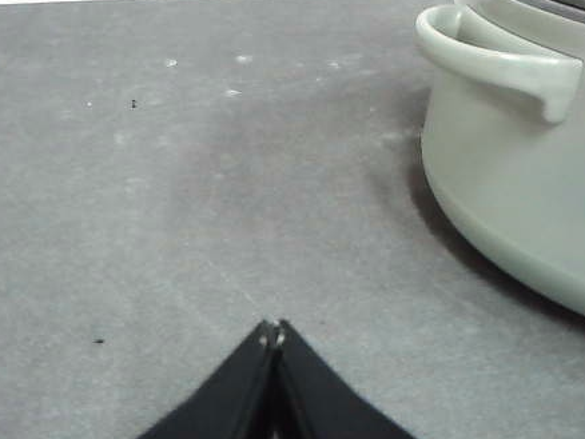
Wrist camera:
**What lateral offset do the fingertips have to make up to be aligned with the pot located at <584, 152>?**
11.5 centimeters to the right

**Quick one: depth of the pot located at <584, 152>?**
22.5 centimeters

**To line the tool tip up with the pot located at <584, 152>, do you move up or down in the image?**
up

